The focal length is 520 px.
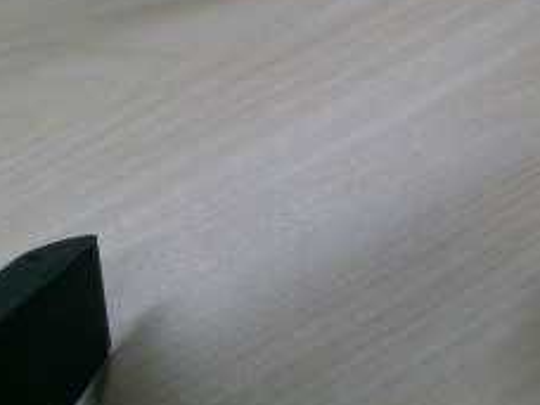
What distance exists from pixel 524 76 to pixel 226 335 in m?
0.12

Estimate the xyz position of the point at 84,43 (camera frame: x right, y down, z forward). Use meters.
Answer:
(-0.061, -0.053, 0.176)

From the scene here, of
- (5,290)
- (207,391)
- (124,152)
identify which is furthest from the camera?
(124,152)

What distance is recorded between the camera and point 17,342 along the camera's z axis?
0.242ft

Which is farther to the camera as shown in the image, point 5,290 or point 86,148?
point 86,148

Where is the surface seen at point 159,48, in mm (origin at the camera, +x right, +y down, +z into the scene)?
(-36, -50, 172)

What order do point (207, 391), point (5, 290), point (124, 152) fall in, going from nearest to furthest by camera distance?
point (5, 290)
point (207, 391)
point (124, 152)

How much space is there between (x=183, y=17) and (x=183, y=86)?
29 millimetres

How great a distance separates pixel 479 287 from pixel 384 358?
0.104 feet

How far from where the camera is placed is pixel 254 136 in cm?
15.5

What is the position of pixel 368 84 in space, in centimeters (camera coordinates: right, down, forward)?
(3.1, -3.7, 16.1)

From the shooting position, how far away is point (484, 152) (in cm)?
14.8

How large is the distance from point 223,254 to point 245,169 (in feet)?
0.09

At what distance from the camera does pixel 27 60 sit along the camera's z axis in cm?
17.4

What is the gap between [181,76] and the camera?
0.17 meters

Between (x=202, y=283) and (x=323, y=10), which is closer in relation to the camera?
(x=202, y=283)

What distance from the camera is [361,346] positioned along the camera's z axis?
127 mm

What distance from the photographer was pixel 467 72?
161mm

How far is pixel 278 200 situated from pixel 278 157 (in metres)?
0.01

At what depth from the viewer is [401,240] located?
0.454 ft

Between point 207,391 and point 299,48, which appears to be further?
point 299,48

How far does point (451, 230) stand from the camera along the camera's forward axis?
0.455 ft

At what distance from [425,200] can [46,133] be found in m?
0.12
